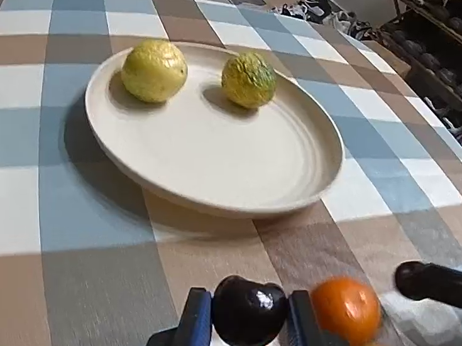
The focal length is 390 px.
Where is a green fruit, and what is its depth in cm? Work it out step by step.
Position in the image: (248, 81)
Opposite edges: (220, 81), (276, 81)
Size in the image = 276 - 220 = 56 px
Real size ≈ 5.2 cm
Depth = focal length · real size / size in the image = 390 · 5.2 / 56 = 36.2 cm
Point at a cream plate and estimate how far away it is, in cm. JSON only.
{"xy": [247, 177], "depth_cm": 30.9}
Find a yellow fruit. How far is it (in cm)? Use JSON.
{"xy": [154, 70], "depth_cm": 29.4}
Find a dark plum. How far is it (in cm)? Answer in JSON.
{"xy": [248, 323], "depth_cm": 12.0}
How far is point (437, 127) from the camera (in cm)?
54.5
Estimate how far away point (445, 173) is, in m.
0.447
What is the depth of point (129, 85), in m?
0.304
